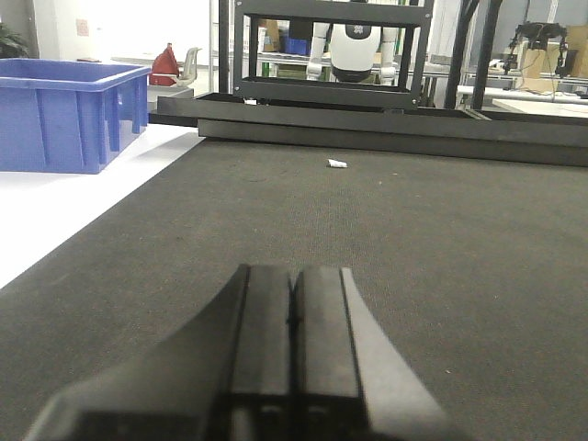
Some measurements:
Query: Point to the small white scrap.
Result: (x=337, y=164)
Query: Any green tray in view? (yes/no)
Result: no
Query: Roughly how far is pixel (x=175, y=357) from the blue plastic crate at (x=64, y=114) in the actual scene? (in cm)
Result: About 80.5 cm apart.
